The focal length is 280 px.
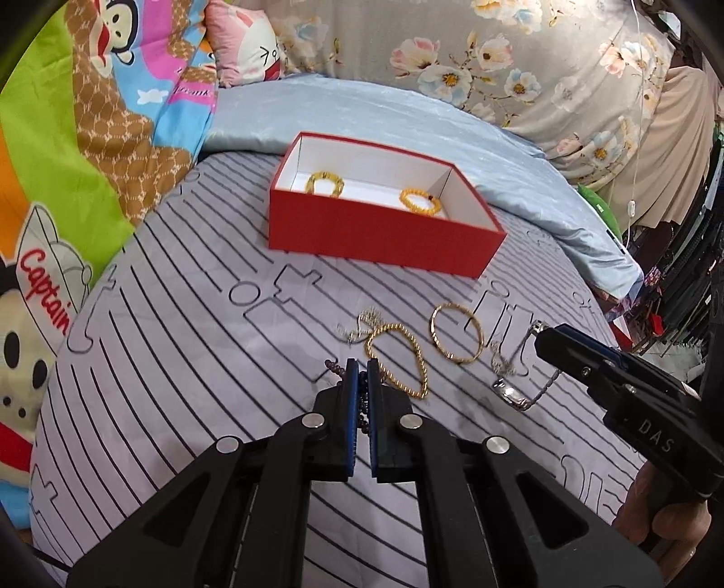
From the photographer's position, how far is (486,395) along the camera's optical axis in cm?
20.3

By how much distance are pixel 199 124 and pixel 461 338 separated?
488 mm

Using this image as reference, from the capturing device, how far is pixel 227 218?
266 millimetres

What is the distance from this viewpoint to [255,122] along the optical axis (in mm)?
392

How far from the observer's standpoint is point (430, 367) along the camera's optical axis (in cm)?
21.0

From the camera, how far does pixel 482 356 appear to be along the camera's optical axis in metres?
0.229

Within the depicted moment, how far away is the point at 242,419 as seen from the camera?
151 millimetres

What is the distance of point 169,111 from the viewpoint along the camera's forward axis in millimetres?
317

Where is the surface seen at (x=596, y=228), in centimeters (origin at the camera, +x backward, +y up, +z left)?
(-61.0, 20.0, -71.3)

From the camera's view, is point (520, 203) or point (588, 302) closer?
point (588, 302)

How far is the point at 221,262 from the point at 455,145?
1.974 ft

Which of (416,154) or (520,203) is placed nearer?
(416,154)

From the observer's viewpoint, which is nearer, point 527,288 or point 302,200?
point 302,200

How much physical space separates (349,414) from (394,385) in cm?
12.1

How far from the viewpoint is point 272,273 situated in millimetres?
234

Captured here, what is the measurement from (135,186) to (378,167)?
0.360m

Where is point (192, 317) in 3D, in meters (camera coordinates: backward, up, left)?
(-0.184, -0.018, 0.130)

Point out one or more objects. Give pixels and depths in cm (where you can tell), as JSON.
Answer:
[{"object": "grey striped sheet", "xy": [181, 362], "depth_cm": 16.0}, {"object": "pale blue quilt", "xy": [407, 118], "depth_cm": 65.8}, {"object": "gold bangle", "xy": [457, 333]}, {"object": "red box", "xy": [384, 235], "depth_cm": 24.6}, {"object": "cartoon blanket", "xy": [68, 181]}, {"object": "gold bead bracelet", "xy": [398, 358]}]
